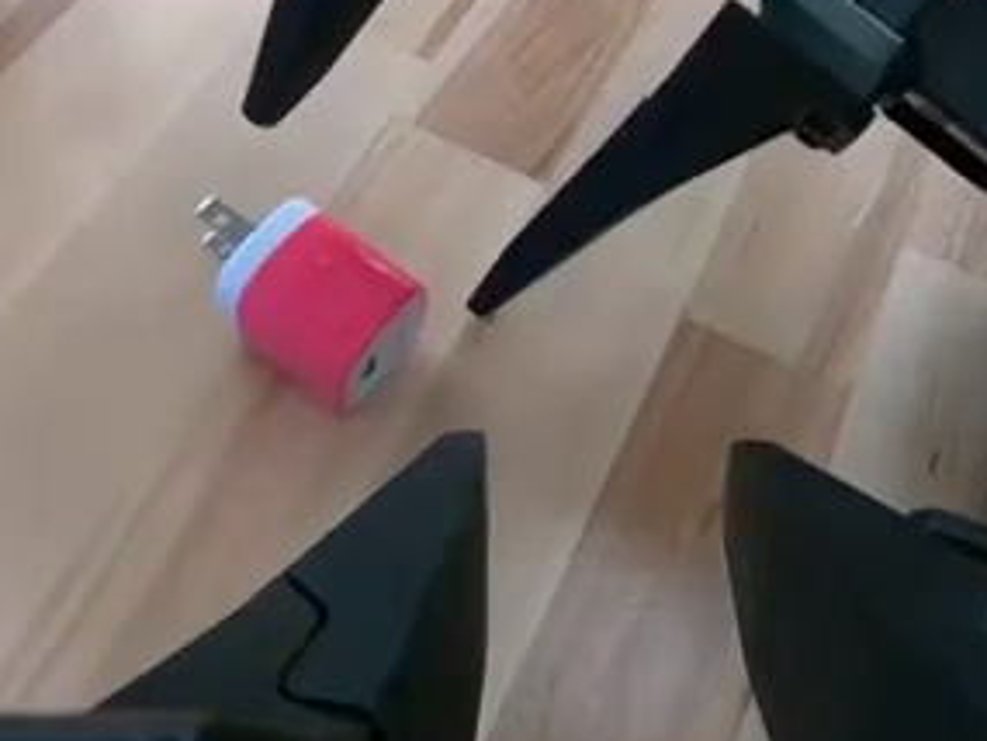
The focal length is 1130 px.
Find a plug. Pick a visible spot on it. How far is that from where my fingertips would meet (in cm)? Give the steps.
Where the fingertips would meet: pixel (609, 506), depth ≈ 11.0 cm
Plug: pixel (327, 306), depth ≈ 23.4 cm
Forward = object depth − fingertip depth = 23.4 − 11.0 = 12.4 cm
Right of the fingertips ≈ -4.7 cm
Down from the fingertips ≈ -2.0 cm
Total distance = √(forward² + right² + down²) = √(12.4² + (-4.7)² + (-2.0)²) = 13.4 cm
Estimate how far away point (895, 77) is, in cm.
18.4
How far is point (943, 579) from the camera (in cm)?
7.4
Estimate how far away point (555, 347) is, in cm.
26.8
